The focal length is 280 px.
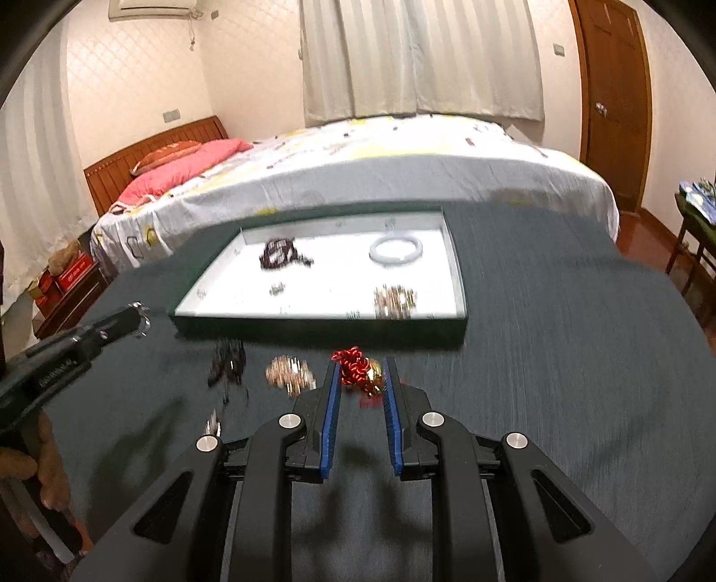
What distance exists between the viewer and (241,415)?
0.200 metres

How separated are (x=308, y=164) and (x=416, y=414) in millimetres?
631

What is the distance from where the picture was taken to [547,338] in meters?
0.208

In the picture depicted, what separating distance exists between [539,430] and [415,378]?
0.109 m

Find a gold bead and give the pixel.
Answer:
[374,371]

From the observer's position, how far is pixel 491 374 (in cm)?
19.6

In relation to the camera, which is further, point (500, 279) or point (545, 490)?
point (500, 279)

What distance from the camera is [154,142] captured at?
1.202m

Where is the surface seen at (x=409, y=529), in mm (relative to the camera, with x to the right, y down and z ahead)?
(29, 139, 122)

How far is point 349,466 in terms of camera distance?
0.528 ft

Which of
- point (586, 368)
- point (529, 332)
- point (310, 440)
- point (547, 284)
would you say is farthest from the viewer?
point (547, 284)

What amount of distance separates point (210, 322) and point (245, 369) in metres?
0.069

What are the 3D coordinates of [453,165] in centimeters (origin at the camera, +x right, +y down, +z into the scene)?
(18.1, -26.6, 47.5)

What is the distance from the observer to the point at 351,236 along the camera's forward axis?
1.291 feet

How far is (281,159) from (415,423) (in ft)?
2.997

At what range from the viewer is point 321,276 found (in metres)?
0.329

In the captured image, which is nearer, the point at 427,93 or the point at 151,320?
the point at 151,320

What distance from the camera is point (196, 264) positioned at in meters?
0.429
